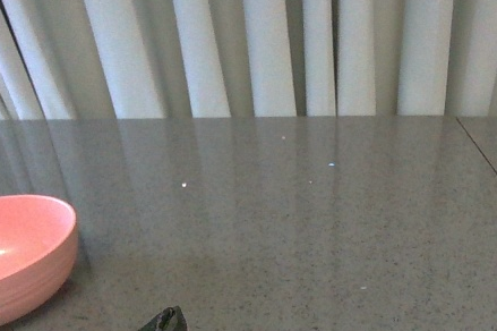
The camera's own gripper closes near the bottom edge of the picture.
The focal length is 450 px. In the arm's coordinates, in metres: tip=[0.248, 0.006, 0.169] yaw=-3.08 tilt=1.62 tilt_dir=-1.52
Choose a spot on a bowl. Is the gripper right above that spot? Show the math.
Bowl: at (16, 243)
Where the gripper would land: below the image
Offset right in the image ~ -0.268 m
Offset up in the image ~ 0.249 m
Image right, in the arm's axes = (cos(yaw), sin(yaw)) = (cos(-3.08), sin(-3.08)) = (-0.998, -0.062)
Image up, in the arm's axes = (-sin(yaw), cos(yaw)) = (0.062, -0.998)
Move = offset right * image right + offset up * image up = -0.268 * (-0.998, -0.062) + 0.249 * (0.062, -0.998) = (0.283, -0.232) m
Goal = tip + move = (0.248, 0.006) + (0.283, -0.232) = (0.531, -0.226) m
Distance to move = sqrt(0.283**2 + (-0.232)**2) = 0.366 m
Lined up (within 0.02 m)? 0.366 >= 0.02, so no
